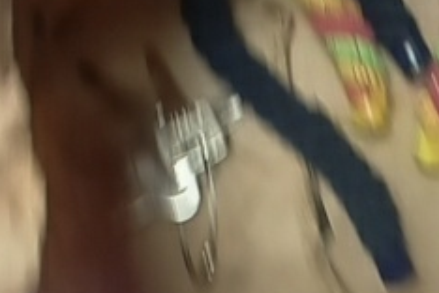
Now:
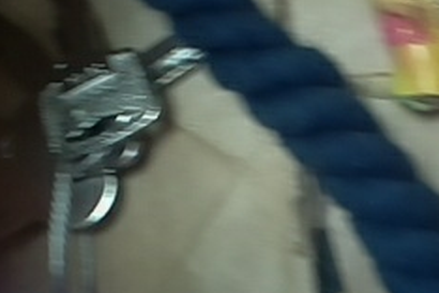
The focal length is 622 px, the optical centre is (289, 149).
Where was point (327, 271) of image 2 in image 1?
[323, 219]
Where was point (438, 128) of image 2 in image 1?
[377, 142]
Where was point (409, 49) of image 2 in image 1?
[359, 100]
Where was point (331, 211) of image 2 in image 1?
[322, 187]
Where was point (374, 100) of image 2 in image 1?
[343, 128]
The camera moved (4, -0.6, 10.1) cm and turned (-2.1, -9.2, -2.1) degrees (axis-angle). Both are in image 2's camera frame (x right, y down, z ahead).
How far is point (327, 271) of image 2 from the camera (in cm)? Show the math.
In image 1: (323, 219)
Lens distortion: small
Without the rotation = (323, 219) rotated by (2.1, 9.2, 2.1) degrees = (422, 200)
Disparity in x = 422 - 327 = 95 px
Pixels from centre = 422 - 289 = 133 px
Depth = (focal length × move right - pixels from centre × move ahead) / disparity = (622 × 4 - 133 × 10.1) / 95 = (2488 - 1343.3) / 95 = 1144.7 / 95 = 12.0 cm
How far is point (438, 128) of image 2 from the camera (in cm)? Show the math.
In image 1: (377, 142)
Lens distortion: small
Without the rotation = (377, 142) rotated by (2.1, 9.2, 2.1) degrees = (483, 124)
Disparity in x = 483 - 438 = 45 px
Pixels from centre = 483 - 289 = 194 px
Depth = (focal length × move right - pixels from centre × move ahead) / disparity = (622 × 4 - 194 × 10.1) / 45 = (2488 - 1959.4) / 45 = 528.6 / 45 = 11.7 cm
